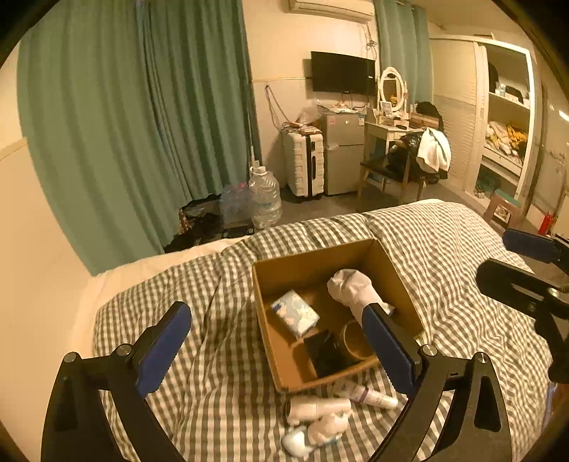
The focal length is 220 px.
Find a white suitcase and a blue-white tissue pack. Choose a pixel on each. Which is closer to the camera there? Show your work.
White suitcase: pixel (306, 164), depth ~ 178.6 cm
Blue-white tissue pack: pixel (295, 313), depth ~ 36.1 cm
Comparison: 36.1 < 178.6
Closer to the camera: blue-white tissue pack
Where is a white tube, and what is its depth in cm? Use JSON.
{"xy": [363, 393], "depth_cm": 27.6}
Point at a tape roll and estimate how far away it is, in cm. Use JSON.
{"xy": [354, 339], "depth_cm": 33.0}
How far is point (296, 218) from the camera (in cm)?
186.3
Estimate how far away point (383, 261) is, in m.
0.351
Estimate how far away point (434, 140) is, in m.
1.067
